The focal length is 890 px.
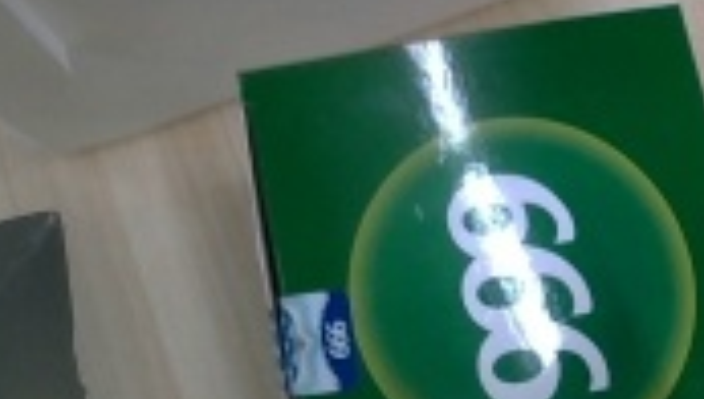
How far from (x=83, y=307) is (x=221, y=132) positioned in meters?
0.053

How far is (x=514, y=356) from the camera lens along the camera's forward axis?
0.443 feet

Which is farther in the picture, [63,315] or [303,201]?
[303,201]

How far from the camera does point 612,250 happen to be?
0.138 m

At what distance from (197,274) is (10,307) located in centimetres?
13.7

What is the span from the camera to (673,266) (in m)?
0.138

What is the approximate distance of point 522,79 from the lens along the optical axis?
0.144m

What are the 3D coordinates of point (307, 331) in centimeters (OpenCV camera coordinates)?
(-0.7, 2.0, 13.6)

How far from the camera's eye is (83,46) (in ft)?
0.509

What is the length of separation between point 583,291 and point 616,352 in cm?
1.0

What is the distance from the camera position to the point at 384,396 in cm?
13.4

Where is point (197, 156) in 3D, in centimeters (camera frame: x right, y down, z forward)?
(-3.8, -1.0, 21.8)

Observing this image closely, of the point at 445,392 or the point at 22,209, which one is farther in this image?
the point at 22,209

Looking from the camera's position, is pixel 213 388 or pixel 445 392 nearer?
pixel 445 392

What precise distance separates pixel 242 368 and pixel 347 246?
0.081 meters

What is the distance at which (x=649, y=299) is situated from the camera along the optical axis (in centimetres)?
13.7

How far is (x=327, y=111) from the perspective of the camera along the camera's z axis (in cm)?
14.2

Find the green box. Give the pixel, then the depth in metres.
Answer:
(518,311), 0.136 metres
